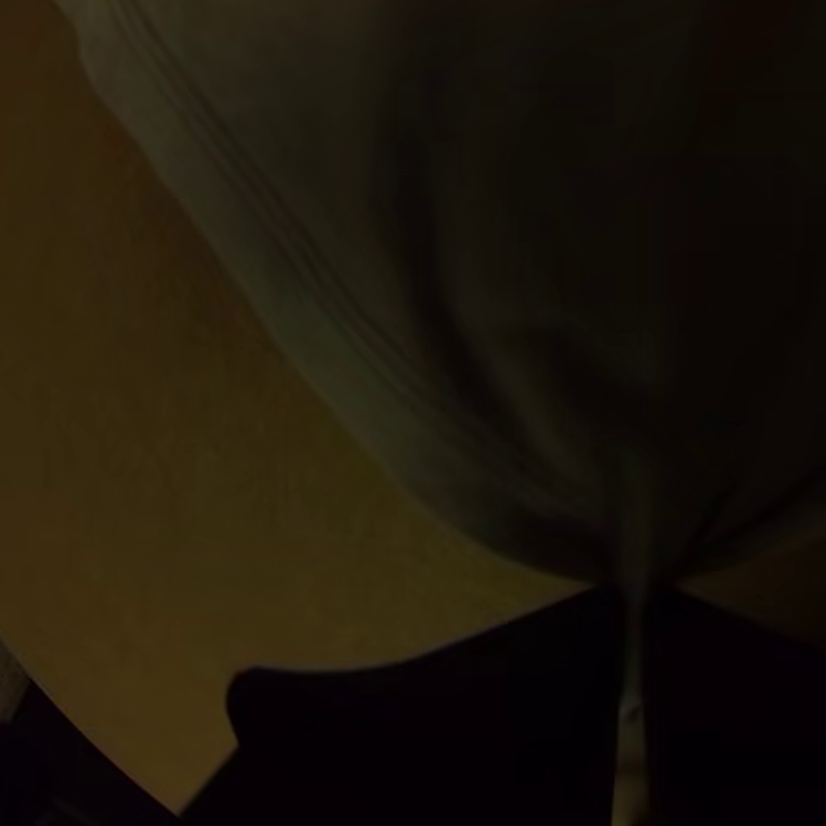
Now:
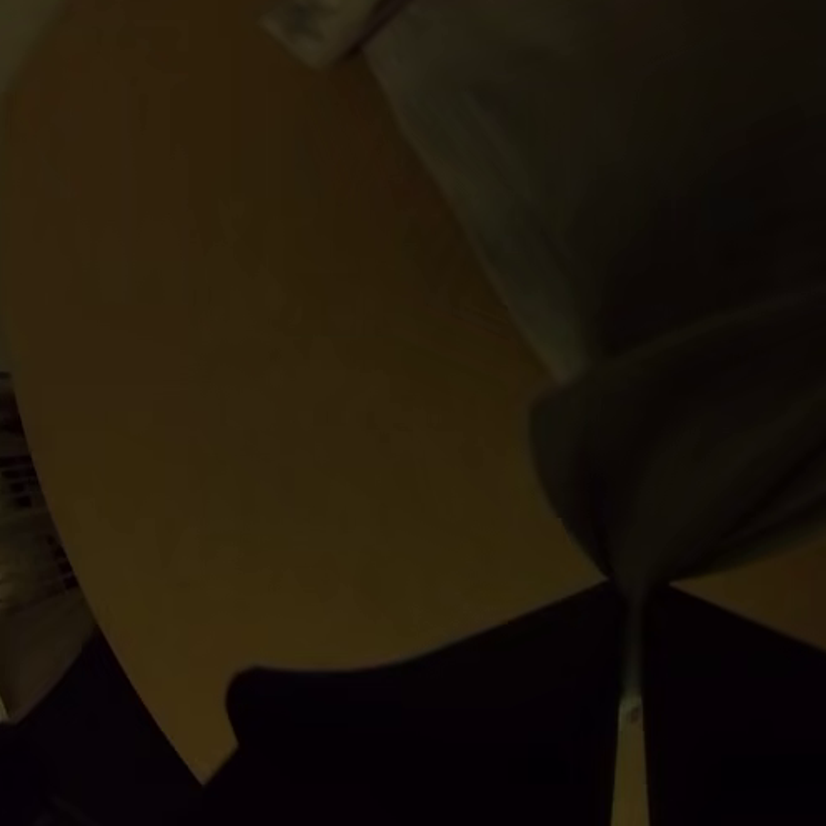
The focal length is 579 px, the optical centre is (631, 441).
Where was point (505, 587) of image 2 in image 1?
[149, 423]
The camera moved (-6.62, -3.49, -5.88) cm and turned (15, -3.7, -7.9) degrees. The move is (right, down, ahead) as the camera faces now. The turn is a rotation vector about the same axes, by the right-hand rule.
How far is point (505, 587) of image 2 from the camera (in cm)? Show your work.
In image 1: (149, 423)
Lens distortion: too large to triangulate
Depth by eye ≈ 16.2 cm
